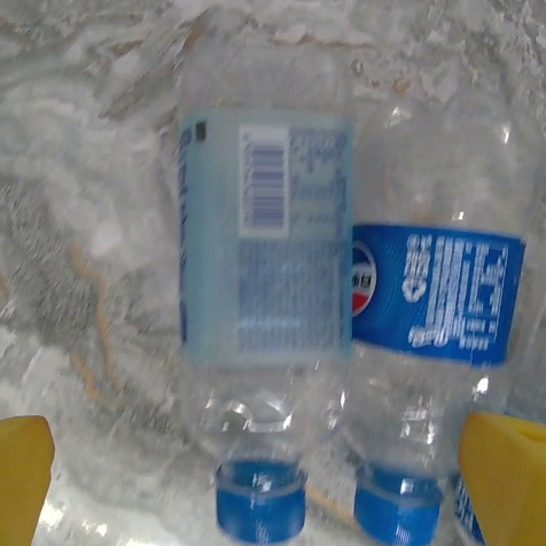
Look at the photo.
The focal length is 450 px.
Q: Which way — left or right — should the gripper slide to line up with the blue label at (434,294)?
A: right
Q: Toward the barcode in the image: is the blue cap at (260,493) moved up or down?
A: up
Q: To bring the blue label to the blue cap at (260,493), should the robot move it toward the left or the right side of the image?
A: left
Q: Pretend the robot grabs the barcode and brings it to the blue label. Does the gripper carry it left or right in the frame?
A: right
